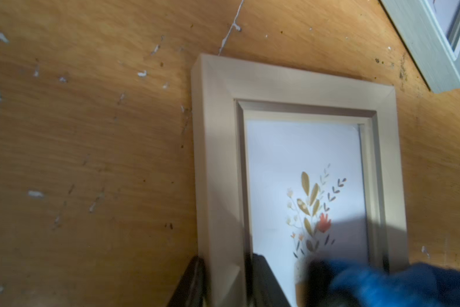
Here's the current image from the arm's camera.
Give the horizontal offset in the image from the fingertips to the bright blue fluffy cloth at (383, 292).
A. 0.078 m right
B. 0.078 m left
A
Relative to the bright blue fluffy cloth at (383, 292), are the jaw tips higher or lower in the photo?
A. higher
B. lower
A
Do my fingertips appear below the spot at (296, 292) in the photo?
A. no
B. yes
A
